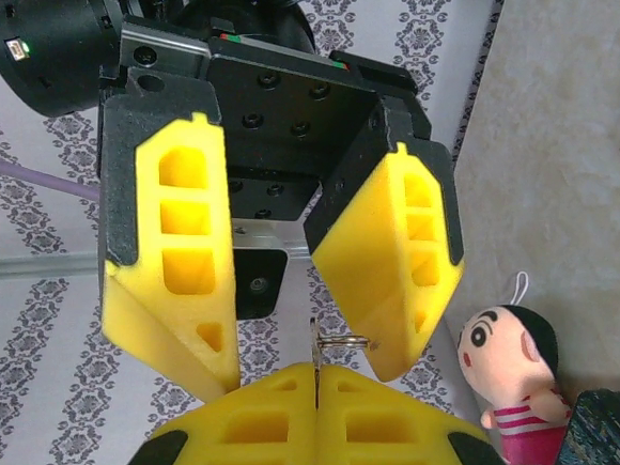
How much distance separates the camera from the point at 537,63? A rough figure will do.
18 inches

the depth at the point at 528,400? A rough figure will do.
16 inches

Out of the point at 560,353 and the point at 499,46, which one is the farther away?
the point at 499,46

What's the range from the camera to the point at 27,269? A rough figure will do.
34 inches

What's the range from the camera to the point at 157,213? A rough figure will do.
3 inches

